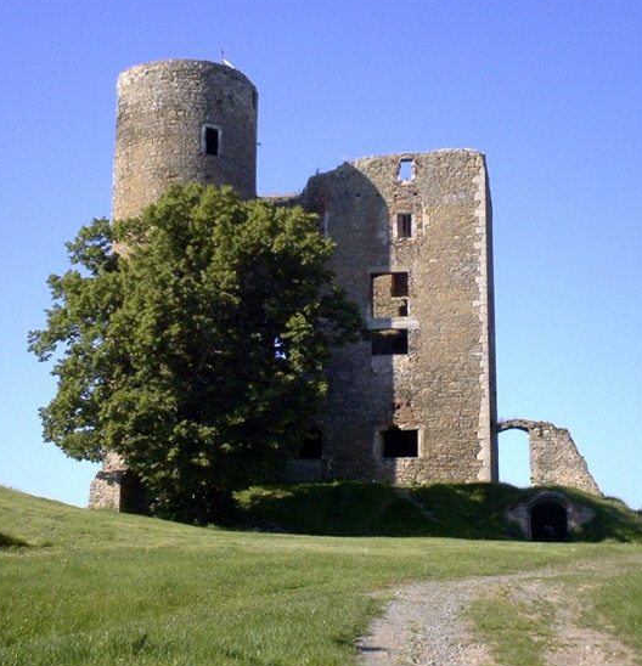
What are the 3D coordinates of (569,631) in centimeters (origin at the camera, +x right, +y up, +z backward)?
(295, -354, -1375)

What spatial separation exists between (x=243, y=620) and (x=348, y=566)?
5314mm

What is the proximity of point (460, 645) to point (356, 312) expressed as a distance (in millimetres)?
17492

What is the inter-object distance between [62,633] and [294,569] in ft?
16.7

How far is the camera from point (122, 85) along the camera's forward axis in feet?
120

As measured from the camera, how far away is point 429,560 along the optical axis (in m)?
19.4

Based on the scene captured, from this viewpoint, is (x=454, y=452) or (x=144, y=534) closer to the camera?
(x=144, y=534)

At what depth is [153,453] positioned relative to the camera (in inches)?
1070

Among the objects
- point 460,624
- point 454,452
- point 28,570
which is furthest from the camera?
point 454,452

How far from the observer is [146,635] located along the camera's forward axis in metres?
11.2

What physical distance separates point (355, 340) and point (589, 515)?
8.02 metres

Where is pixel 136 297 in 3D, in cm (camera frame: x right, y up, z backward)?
(-445, 87, -2800)

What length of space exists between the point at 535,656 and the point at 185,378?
55.1ft

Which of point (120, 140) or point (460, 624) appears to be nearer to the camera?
point (460, 624)

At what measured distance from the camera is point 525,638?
43.1 feet

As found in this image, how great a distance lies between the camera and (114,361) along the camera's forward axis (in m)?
28.5

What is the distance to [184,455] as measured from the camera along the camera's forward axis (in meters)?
27.2

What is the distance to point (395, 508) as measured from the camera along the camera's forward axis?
1236 inches

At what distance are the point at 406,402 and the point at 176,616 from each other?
2123 centimetres

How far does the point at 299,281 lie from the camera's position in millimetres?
29200

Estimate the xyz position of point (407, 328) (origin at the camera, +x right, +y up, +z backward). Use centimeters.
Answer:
(263, 13, -3512)

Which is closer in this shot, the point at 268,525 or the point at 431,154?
the point at 268,525

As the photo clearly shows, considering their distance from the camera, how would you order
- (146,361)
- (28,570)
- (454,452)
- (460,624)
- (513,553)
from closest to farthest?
(460,624) < (28,570) < (513,553) < (146,361) < (454,452)
